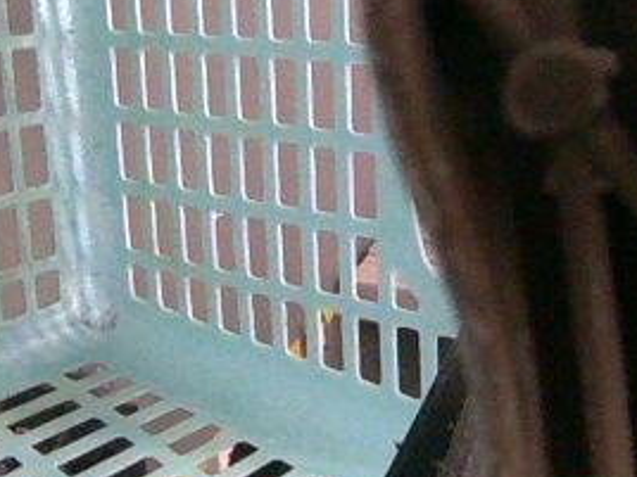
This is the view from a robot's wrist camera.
From the camera's point of view, is point (x=134, y=319) or point (x=338, y=425) farther away?
point (x=134, y=319)
Give me the depth of point (x=3, y=302). I need it in inches. Just the number.
14.2
What depth would a depth sensor at the camera report for point (x=238, y=342)? I need it in inches. Just the number.
13.2
Point (x=3, y=302) and point (x=236, y=124): distance? I need it in inches. Just the number.
4.5
